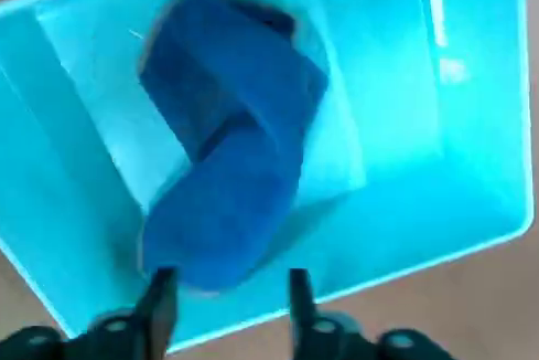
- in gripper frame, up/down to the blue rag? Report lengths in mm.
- Relative to where the jaws point in the wrist view, the blue rag is 85 millimeters up.
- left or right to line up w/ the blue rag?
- With the gripper as reference, the blue rag sits to the left.
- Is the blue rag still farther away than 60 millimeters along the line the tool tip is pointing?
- Yes
